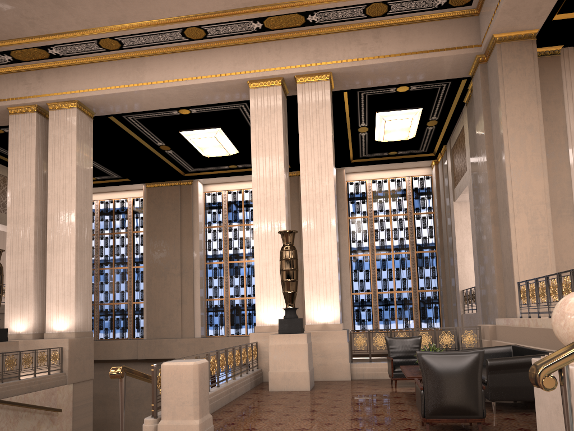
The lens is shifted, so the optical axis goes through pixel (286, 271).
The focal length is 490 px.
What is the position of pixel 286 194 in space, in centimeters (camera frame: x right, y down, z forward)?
(-2, -165, 1047)

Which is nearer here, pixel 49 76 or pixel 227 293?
pixel 49 76

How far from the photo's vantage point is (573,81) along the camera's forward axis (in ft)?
31.7

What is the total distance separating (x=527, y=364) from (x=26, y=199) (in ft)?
35.2

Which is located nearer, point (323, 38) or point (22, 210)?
point (323, 38)

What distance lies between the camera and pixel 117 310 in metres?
18.6

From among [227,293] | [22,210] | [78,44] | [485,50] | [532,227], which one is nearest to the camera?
[532,227]

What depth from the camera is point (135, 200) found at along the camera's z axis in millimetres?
18852

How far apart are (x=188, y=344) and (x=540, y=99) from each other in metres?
12.7

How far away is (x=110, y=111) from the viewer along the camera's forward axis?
12.0 meters

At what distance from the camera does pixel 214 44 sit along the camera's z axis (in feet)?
35.1

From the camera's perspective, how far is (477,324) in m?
12.2

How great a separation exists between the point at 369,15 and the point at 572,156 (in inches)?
191

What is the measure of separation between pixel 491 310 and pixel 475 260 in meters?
2.27

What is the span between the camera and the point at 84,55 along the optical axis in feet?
36.3

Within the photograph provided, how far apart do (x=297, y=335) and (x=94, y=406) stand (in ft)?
41.2

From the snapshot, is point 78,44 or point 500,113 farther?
point 78,44

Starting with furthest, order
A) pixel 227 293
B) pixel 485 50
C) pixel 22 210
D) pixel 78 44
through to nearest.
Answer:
1. pixel 227 293
2. pixel 22 210
3. pixel 78 44
4. pixel 485 50

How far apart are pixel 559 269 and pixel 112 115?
10.5m

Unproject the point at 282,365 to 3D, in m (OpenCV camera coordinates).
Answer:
(-0.07, 1.59, 8.41)

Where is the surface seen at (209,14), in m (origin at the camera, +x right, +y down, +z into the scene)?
(-1.54, -5.13, 9.82)

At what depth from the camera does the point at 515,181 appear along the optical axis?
352 inches

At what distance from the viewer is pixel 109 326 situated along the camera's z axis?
730 inches
